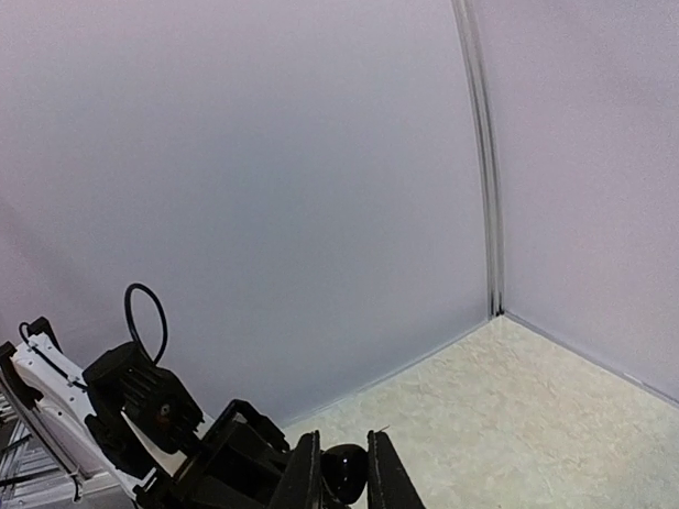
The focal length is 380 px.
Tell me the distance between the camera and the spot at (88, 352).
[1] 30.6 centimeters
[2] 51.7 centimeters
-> [2]
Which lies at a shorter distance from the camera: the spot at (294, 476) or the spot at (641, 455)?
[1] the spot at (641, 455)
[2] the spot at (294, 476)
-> [2]
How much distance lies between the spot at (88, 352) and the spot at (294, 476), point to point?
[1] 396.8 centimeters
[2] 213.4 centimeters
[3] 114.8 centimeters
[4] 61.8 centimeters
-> [4]
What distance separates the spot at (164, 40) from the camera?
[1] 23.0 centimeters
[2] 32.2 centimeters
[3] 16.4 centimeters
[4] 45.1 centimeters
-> [4]
